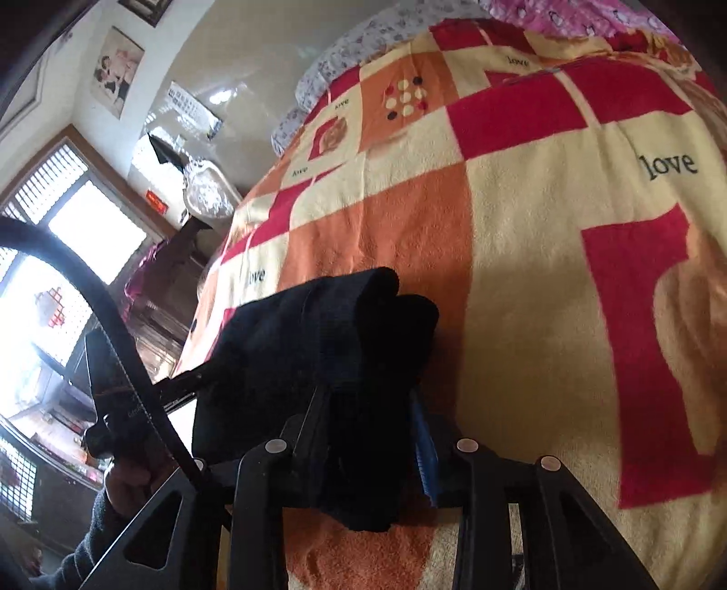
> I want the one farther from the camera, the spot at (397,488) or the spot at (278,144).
the spot at (278,144)
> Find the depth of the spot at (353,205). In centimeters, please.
28.9 cm
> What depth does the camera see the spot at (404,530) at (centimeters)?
10.6 cm
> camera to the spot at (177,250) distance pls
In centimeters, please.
150.7 cm
